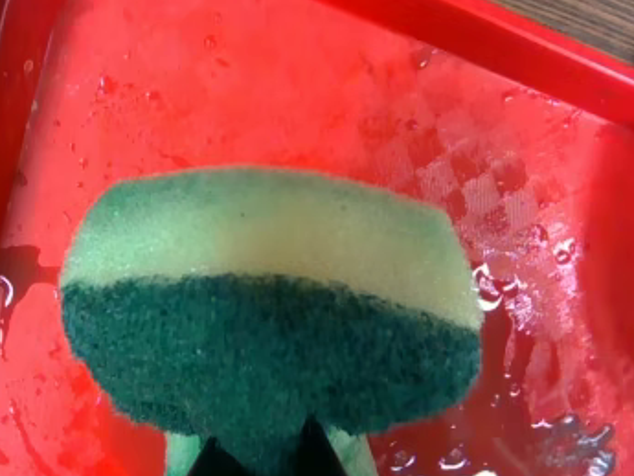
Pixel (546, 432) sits 0.251 metres from the camera.
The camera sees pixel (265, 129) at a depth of 0.185 metres.
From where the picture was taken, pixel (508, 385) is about 0.238 metres away.
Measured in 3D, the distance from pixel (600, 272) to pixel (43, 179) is 0.201 metres.
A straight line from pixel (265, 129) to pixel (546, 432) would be 0.171 metres long.
